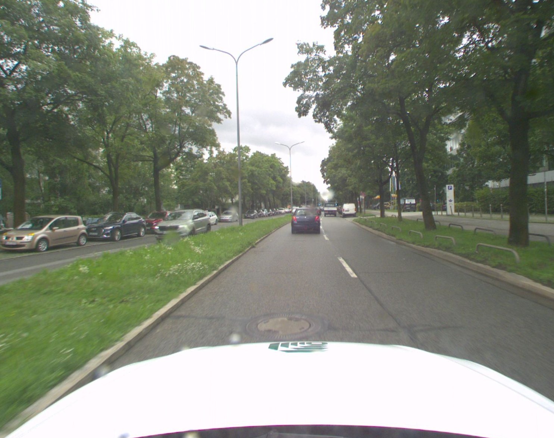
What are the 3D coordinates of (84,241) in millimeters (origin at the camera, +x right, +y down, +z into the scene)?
(-9767, 1070, 18953)

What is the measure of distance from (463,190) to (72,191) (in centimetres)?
4589

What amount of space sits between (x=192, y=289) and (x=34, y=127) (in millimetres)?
16749

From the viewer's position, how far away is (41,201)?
42.4 meters

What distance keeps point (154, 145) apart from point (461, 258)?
28.3m

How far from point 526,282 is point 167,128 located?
32.5m

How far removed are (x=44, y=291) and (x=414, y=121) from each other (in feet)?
55.5

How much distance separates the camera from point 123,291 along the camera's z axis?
6381 millimetres

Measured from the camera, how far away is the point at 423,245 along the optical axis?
12.7 m

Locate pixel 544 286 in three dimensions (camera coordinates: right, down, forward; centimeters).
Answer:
(464, 116, 611)

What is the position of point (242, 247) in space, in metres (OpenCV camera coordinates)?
(-1.14, 0.93, 12.21)

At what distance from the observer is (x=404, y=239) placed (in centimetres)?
1505

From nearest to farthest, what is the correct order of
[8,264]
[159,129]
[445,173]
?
[8,264] < [159,129] < [445,173]

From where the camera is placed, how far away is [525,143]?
9.11 m

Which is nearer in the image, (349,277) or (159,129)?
(349,277)

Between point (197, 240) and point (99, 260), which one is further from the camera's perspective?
point (197, 240)

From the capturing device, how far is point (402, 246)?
13296 mm

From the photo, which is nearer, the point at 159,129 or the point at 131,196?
the point at 159,129

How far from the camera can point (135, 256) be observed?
898 centimetres

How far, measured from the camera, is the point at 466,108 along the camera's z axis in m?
9.80

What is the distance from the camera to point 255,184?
2491 inches

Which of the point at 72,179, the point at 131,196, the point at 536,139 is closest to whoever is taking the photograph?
the point at 536,139

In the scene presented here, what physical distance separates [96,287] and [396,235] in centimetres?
1293
